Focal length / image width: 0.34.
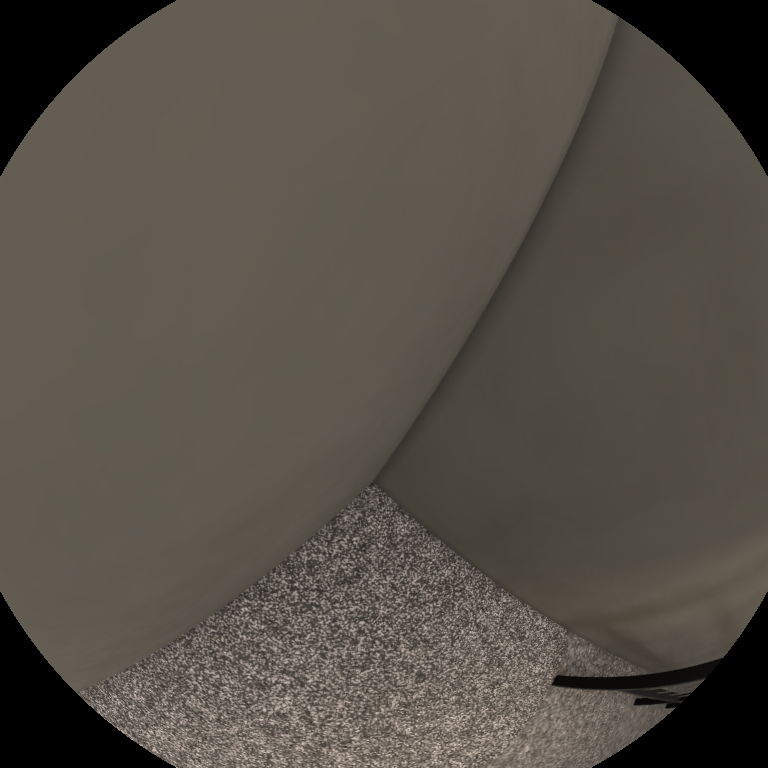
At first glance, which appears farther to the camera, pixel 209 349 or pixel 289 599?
pixel 289 599

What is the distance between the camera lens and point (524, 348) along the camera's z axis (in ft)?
1.312

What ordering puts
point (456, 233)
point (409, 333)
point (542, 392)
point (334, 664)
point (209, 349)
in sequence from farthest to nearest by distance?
1. point (334, 664)
2. point (542, 392)
3. point (409, 333)
4. point (456, 233)
5. point (209, 349)

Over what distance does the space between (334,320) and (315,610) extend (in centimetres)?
90.5

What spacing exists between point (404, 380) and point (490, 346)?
0.726 ft

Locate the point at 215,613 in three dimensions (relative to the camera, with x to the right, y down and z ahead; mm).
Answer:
(-528, 719, 474)

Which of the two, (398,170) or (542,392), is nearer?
(398,170)

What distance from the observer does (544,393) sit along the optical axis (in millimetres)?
407

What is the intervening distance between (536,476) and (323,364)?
1.786 feet

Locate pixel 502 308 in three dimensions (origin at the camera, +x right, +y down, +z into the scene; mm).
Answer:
(197, -126, 395)

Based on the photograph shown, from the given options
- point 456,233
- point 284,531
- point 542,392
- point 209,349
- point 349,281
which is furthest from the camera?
point 542,392

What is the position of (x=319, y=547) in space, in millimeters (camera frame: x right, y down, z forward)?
(-217, 550, 749)

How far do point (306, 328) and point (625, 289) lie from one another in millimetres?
417

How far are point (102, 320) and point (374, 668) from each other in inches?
40.81

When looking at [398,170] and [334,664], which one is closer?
[398,170]

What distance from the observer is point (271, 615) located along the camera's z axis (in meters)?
0.540

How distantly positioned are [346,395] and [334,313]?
0.091 m

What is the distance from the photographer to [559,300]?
0.325m

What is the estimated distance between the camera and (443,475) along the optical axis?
68.4cm

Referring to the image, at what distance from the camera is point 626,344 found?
27.5 cm

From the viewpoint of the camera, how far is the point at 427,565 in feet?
2.603

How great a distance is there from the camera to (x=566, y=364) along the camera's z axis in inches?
14.14

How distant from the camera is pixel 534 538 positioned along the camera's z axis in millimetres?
557
